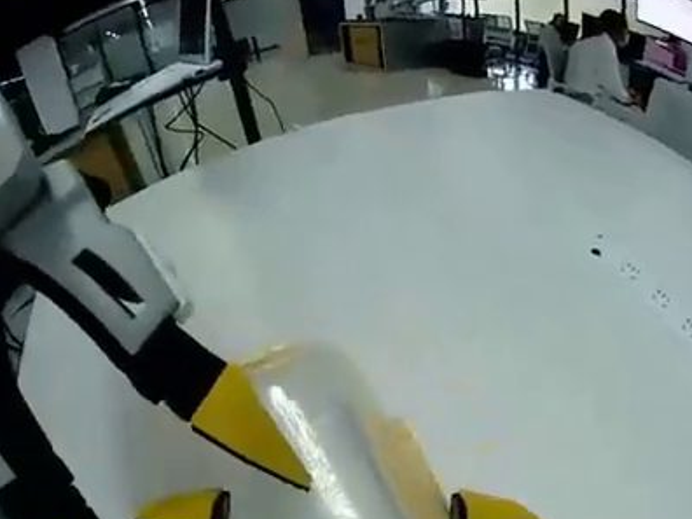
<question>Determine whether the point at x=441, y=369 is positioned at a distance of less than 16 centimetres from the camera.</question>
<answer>No.</answer>
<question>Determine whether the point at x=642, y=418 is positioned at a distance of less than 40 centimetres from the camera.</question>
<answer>Yes.</answer>
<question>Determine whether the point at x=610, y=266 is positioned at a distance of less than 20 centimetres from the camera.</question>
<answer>No.</answer>
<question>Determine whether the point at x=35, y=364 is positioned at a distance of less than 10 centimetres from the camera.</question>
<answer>No.</answer>
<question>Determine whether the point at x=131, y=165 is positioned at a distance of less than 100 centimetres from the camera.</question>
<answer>No.</answer>
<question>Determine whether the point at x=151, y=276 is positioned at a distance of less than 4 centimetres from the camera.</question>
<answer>No.</answer>
